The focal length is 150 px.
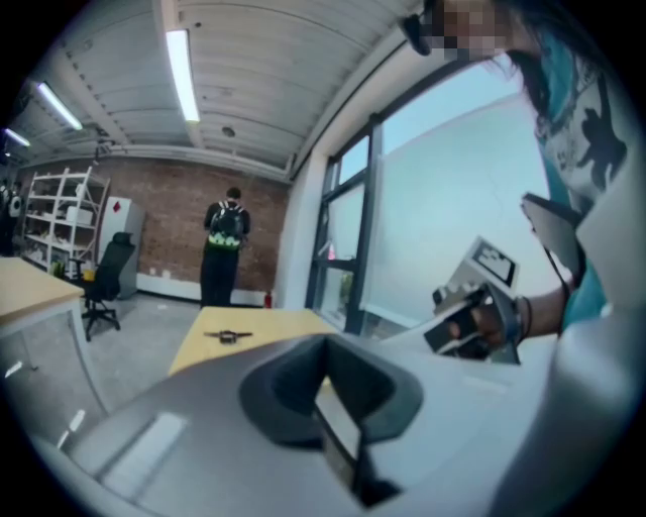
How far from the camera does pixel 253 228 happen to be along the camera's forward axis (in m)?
2.721

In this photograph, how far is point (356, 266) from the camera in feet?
3.896

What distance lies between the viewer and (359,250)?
1.189 metres

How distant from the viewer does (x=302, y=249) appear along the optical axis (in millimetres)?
1970

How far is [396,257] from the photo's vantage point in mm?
1015

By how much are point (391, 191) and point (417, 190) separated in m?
0.238

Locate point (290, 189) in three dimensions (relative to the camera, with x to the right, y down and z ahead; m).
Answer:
(-0.733, -1.466, 2.981)

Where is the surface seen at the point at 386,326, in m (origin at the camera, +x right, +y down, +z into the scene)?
(0.440, 0.489, 1.003)

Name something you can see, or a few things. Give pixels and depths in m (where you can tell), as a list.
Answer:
- backpack [224,243]: 1.370 m
- brick wall [152,217]
- office chair [104,284]

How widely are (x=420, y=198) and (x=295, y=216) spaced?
167.8 centimetres

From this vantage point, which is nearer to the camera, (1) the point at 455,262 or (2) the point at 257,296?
(1) the point at 455,262

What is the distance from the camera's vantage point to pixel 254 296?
2.755 m

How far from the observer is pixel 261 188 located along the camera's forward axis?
8.993 feet

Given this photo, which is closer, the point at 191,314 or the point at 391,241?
the point at 391,241

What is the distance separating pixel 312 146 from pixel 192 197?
7.736 ft

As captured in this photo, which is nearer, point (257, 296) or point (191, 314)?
point (191, 314)

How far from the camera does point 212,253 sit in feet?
4.561

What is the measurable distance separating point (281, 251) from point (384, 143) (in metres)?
2.254
